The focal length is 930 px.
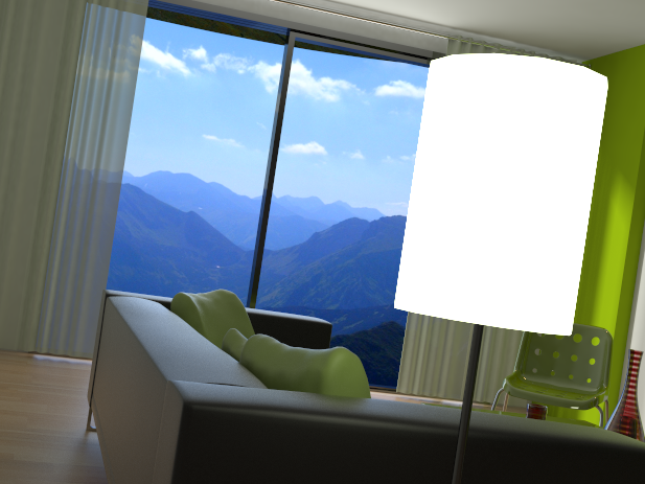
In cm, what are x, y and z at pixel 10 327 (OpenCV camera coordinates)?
(-198, 55, 582)

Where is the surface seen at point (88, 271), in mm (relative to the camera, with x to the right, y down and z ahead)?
(-1513, 189, 5928)

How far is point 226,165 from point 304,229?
1382mm

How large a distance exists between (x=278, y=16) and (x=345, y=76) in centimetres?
647

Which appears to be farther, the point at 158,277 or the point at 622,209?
the point at 158,277

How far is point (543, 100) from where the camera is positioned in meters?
1.36

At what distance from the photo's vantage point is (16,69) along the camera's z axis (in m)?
5.77

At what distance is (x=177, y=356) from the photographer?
2194 mm

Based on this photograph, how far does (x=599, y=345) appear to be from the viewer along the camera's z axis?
4.82 m

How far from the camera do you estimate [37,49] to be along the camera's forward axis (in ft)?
19.0

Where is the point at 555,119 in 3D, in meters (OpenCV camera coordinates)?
(0.34, -0.18, 1.37)

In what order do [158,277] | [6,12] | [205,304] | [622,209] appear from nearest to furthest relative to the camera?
[205,304] → [6,12] → [622,209] → [158,277]

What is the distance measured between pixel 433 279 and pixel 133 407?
4.01ft

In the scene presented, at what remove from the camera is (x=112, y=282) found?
12158 millimetres

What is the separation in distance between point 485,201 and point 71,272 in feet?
16.1

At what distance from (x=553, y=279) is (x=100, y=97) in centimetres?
501

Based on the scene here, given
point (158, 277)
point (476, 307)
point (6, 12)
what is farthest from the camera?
point (158, 277)

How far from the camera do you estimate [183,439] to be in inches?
63.6

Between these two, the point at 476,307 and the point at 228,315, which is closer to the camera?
the point at 476,307

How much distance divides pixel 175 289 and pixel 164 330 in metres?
9.86

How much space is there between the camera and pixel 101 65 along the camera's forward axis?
593 centimetres

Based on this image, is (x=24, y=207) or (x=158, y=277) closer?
(x=24, y=207)

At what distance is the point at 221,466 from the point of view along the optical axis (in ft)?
5.35
